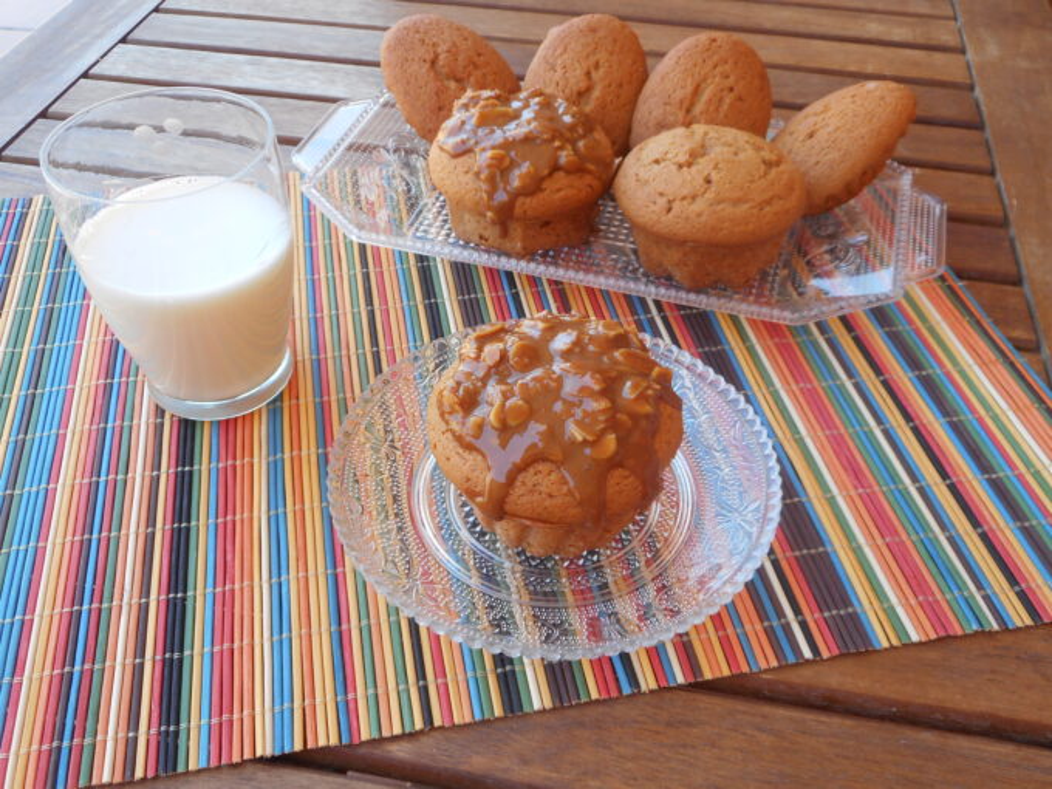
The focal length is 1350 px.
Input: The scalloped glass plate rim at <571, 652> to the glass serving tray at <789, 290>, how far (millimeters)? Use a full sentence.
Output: The straight-line distance between the scalloped glass plate rim at <571, 652> and the glass serving tray at <789, 290> is 209 mm.
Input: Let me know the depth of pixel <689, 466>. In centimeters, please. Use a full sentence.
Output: The distance between the lens and pixel <689, 466> is 46 cm.
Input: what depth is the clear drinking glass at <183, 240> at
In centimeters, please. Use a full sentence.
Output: The distance from the camera to the clear drinking glass at <183, 240> is 45 cm.
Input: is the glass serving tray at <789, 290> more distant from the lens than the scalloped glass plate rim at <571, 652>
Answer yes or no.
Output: Yes.
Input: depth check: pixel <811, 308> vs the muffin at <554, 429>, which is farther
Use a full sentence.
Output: In terms of distance to the camera, between pixel <811, 308> and the muffin at <554, 429> the larger belongs to pixel <811, 308>.
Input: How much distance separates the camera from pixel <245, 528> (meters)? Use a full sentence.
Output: The estimated depth of pixel <245, 528> from the camera is 0.45 m.
